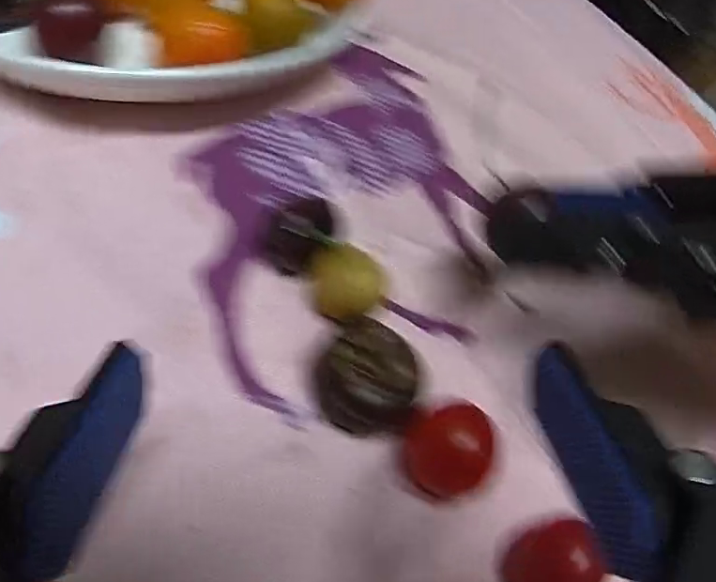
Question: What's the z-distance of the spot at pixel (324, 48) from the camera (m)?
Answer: The distance from the camera to the spot at pixel (324, 48) comes out to 0.242 meters.

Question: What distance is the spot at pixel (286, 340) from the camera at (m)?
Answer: As far as I can tell, the spot at pixel (286, 340) is 0.196 meters from the camera.

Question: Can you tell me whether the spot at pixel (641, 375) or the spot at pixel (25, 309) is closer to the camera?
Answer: Of the spot at pixel (641, 375) and the spot at pixel (25, 309), the one in front from the camera's view is the spot at pixel (25, 309).

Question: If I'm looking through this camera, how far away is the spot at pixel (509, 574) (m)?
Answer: The distance between the lens and the spot at pixel (509, 574) is 0.163 meters.

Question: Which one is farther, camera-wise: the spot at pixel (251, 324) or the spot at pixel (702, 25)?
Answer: Of the spot at pixel (251, 324) and the spot at pixel (702, 25), the camera is farther from the spot at pixel (702, 25).

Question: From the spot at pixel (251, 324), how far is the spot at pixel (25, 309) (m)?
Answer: The vector from the spot at pixel (251, 324) to the spot at pixel (25, 309) has a length of 0.077 meters.

